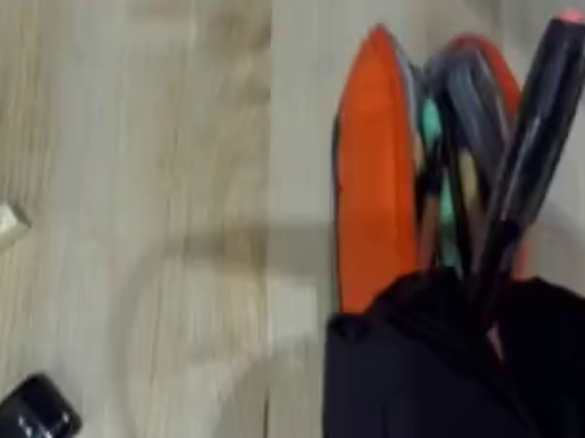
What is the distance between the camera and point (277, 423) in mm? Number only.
380

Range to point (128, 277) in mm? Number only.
403

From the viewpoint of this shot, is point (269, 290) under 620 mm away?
yes

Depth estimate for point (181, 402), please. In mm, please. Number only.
387

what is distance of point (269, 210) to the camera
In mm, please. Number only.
402

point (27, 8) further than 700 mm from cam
no

